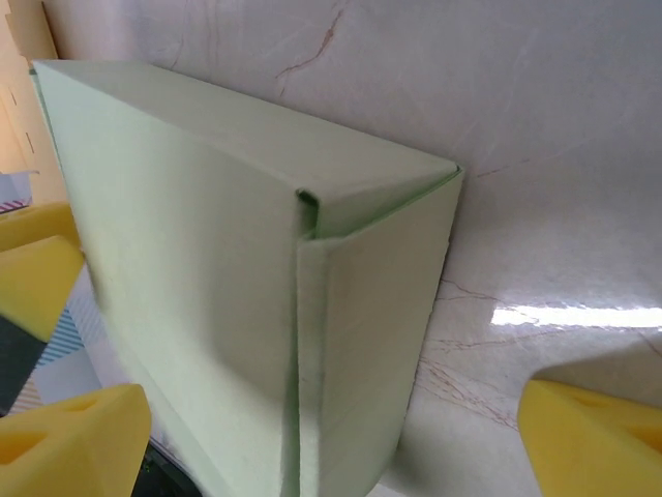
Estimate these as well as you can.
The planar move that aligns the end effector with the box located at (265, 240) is 0.011 metres left and 0.044 metres up.
